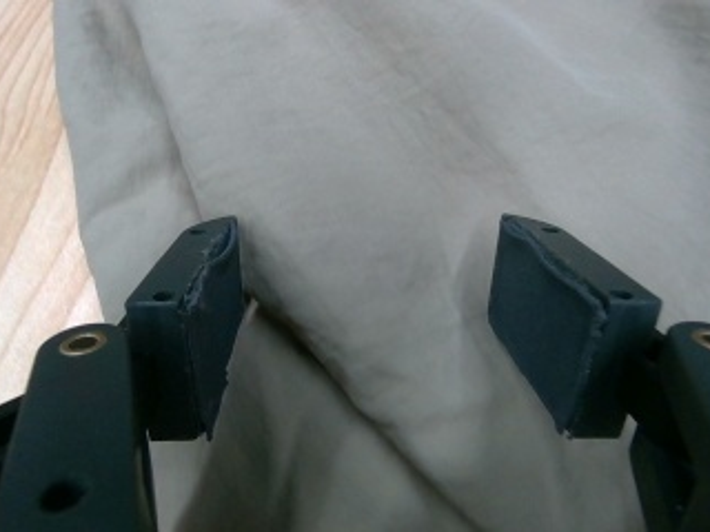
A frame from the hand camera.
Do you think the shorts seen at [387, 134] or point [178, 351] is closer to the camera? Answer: Point [178, 351], by the look of it.
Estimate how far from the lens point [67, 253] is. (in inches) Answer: That's 4.7 inches.
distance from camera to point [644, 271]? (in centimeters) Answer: 10.7 centimeters from the camera.
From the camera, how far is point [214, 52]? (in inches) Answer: I'd estimate 5.3 inches.
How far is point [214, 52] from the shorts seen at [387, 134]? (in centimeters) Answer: approx 5.7 centimeters
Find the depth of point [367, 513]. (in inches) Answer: About 3.3 inches from the camera.
